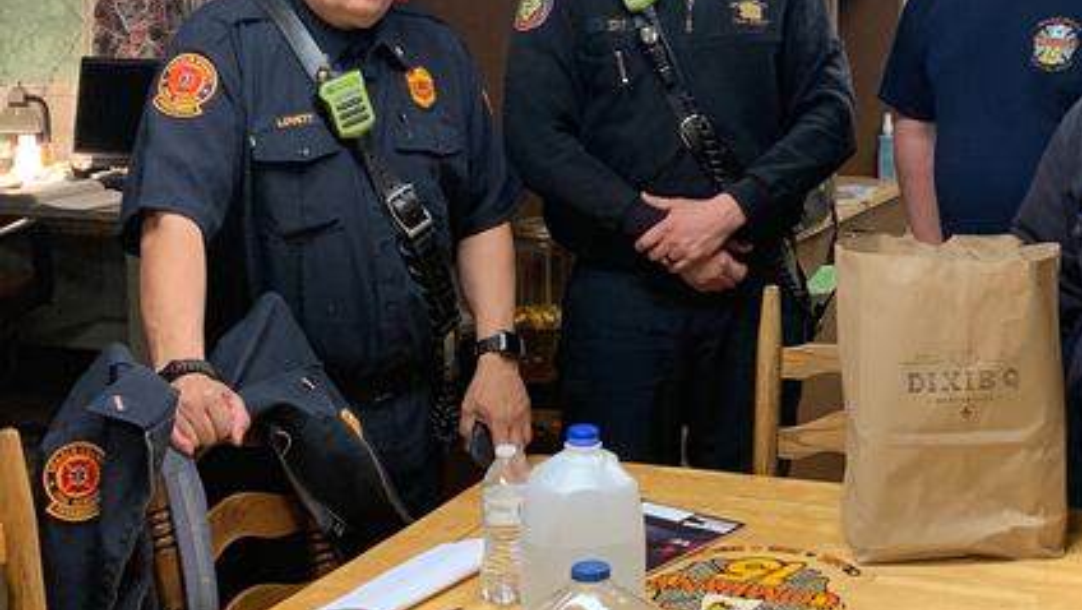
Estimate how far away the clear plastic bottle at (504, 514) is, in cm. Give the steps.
Endpoints: (508, 443), (495, 605)
Physical size ≈ 18.0 cm
Size in the image = √((508 − 495)² + (605 − 443)²) = 163 px
Focal length ≈ 1800 px
Distance = focal length × physical size / size in the image = 1800 × 18.0 / 163 = 198.8 cm
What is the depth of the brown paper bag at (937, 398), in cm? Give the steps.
Endpoints: (953, 236), (953, 558)
Physical size ≈ 36.1 cm
Size in the image = 558 − 236 = 322 px
Distance = focal length × physical size / size in the image = 1800 × 36.1 / 322 = 201.8 cm
